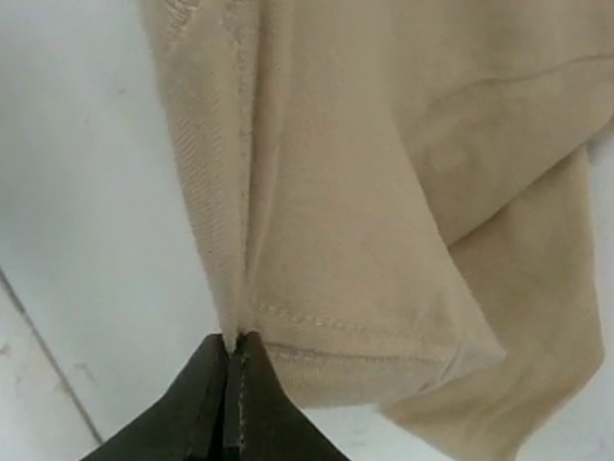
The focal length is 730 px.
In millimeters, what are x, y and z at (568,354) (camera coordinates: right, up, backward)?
(99, -47, -281)

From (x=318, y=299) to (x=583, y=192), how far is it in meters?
0.174

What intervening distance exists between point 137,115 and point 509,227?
0.688 ft

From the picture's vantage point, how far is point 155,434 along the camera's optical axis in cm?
9.1

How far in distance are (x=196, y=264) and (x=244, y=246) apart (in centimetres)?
22.1

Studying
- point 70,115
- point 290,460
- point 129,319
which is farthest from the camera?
point 70,115

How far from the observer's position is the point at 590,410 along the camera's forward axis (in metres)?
0.276

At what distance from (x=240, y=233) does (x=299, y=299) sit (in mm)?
26

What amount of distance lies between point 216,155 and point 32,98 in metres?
0.339

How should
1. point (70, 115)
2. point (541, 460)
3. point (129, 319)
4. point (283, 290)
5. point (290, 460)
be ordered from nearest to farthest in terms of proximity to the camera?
point (290, 460) → point (283, 290) → point (541, 460) → point (129, 319) → point (70, 115)

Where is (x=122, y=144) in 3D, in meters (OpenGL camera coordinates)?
(-0.101, 0.047, -0.394)

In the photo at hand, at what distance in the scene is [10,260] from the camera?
397 millimetres

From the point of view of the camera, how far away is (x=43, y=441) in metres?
0.352

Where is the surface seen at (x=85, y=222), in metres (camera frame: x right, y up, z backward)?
(-0.120, 0.004, -0.387)

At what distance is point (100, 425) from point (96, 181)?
13.1 cm

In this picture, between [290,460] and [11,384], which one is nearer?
[290,460]

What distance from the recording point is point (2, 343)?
14.92 inches

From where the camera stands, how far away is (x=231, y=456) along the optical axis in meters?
0.084

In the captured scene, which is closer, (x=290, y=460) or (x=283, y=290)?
(x=290, y=460)

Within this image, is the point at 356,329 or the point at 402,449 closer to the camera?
the point at 356,329

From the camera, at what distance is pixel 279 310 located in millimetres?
152

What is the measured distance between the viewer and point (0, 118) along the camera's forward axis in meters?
0.435

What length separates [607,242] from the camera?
0.961 ft
